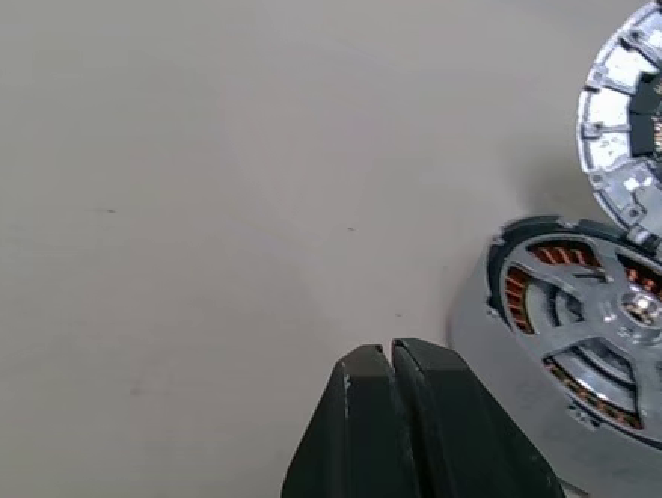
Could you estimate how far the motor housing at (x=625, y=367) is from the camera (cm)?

Approximately 15.8 centimetres

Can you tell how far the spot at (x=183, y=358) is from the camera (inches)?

Approximately 5.7 inches

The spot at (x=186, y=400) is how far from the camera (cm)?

Approximately 13.7 centimetres

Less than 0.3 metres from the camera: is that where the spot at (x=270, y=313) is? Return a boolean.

True

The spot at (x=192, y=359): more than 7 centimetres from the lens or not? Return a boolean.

True

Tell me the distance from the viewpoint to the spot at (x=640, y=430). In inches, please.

Approximately 5.6 inches

